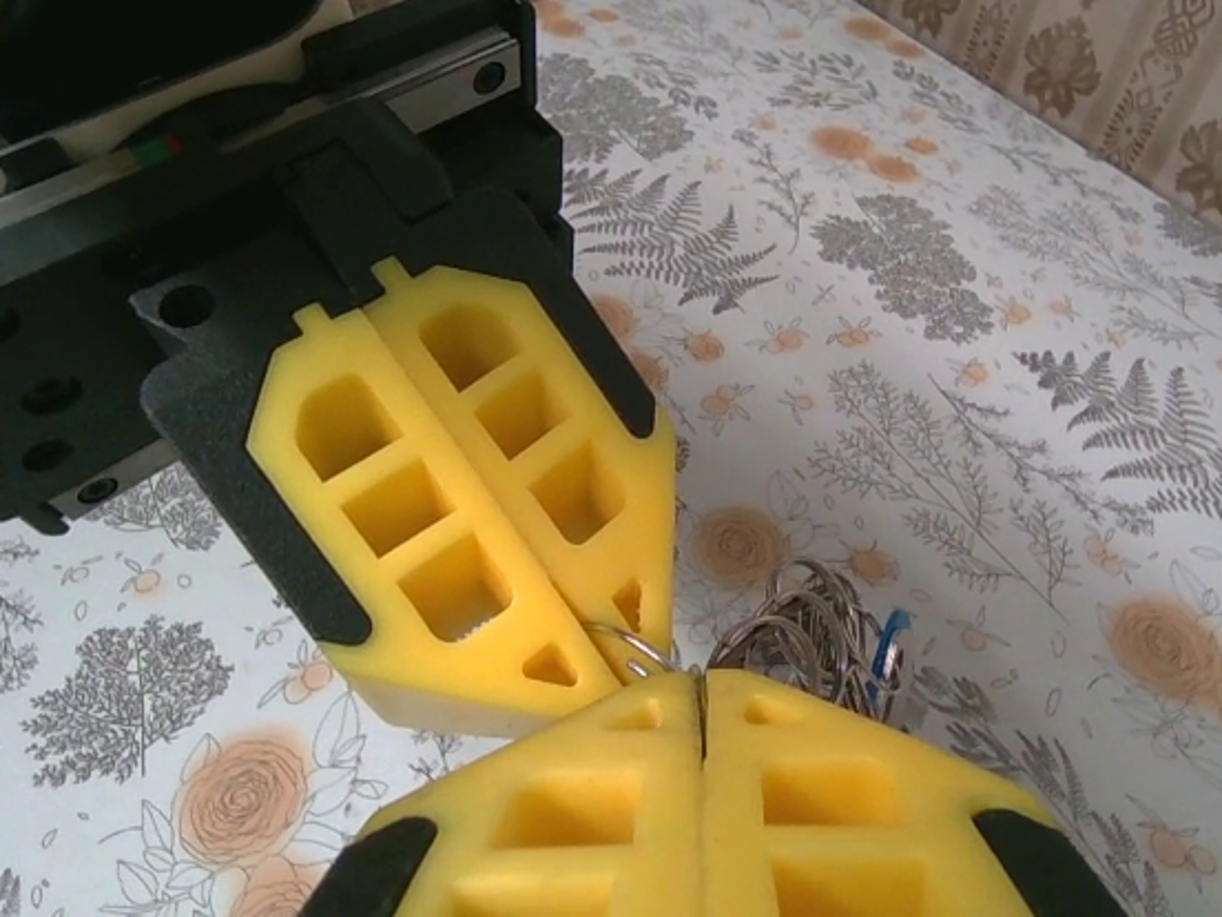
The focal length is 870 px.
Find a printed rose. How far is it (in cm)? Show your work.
Pixel: (244, 805)
Edge pixels: (175, 802), (304, 802)
Apparent span = 304 - 175 = 129 px
Physical span ≈ 4.1 cm
Distance = focal length * physical span / apparent span = 870 * 4.1 / 129 = 27.7 cm
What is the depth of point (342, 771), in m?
0.285
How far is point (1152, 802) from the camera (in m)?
0.299
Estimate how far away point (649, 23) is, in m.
0.680
